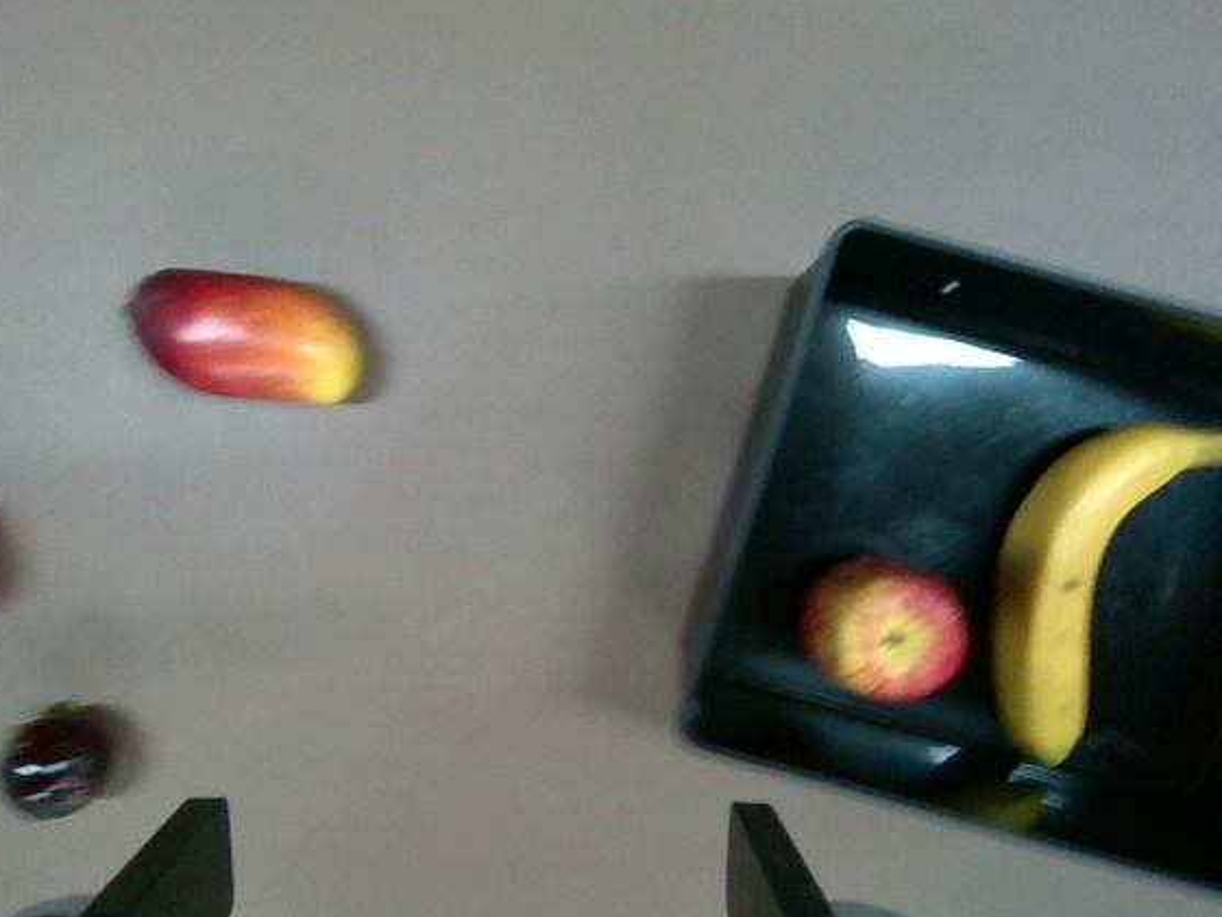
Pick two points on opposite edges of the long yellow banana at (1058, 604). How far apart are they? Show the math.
Actual size ≈ 16.9 cm
Edge pixels: (1000, 718), (1150, 426)
Size in pixels = √((1150 - 1000)² + (718 - 426)²) = 328 px
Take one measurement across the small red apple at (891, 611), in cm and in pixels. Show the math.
Actual size ≈ 6.5 cm
Edge pixels: (864, 693), (906, 567)
Size in pixels = √((906 - 864)² + (693 - 567)²) = 133 px
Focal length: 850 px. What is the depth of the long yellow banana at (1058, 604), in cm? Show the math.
Distance = focal length · actual size / size in pixels = 850 · 16.9 / 328 = 43.8 cm
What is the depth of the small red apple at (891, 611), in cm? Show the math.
Distance = focal length · actual size / size in pixels = 850 · 6.5 / 133 = 41.5 cm
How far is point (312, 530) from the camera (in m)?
0.489
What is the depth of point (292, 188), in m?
0.456
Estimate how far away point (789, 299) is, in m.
0.441
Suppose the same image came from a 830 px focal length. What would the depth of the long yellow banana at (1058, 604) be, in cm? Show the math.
Distance = focal length · actual size / size in pixels = 830 · 16.9 / 328 = 42.8 cm
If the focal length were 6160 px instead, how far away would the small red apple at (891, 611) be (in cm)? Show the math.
Distance = focal length · actual size / size in pixels = 6160 · 6.5 / 133 = 301.1 cm
